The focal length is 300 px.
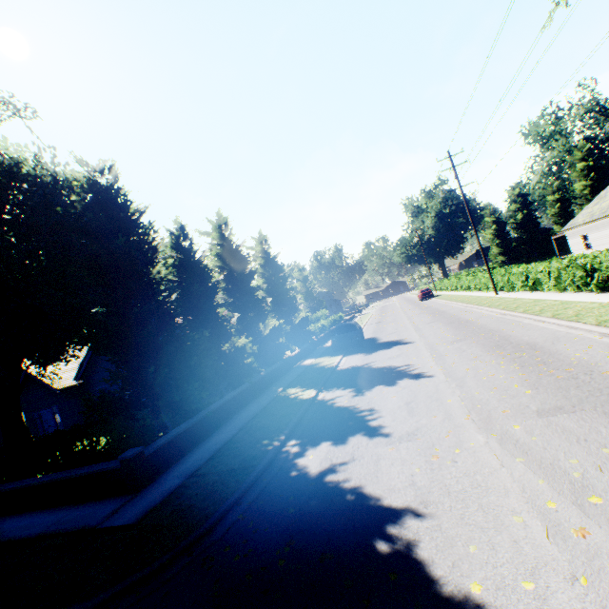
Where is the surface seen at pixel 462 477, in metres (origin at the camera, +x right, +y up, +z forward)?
(2.30, -2.51, 4.43)

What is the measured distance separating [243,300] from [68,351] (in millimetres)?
9004

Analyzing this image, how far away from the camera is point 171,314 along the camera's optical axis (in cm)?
1095

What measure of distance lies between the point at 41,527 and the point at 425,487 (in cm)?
865

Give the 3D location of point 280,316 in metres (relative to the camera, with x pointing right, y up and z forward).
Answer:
(-1.95, -0.96, 24.52)

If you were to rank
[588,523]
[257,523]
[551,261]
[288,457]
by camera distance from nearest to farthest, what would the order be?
[588,523] → [257,523] → [288,457] → [551,261]

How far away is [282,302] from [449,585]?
22604 millimetres

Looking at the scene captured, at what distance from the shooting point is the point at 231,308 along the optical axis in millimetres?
17516

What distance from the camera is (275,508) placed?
507cm

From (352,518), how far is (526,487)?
90.0 inches

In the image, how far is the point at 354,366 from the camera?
14.3 metres

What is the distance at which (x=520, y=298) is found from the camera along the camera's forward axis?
1838 cm

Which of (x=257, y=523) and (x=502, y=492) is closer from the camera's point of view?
(x=502, y=492)

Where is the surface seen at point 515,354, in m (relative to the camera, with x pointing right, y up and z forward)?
(6.25, -1.48, 9.02)

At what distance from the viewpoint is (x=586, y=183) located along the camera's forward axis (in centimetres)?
4831

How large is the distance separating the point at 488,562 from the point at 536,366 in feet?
20.1

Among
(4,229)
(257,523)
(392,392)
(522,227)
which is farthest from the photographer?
(522,227)

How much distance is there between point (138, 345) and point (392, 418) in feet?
26.6

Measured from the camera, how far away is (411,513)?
4027 millimetres

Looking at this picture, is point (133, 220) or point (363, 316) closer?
point (133, 220)

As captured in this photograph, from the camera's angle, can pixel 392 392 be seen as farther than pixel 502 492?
Yes

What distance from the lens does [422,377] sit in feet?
31.4

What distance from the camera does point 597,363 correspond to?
6746 millimetres
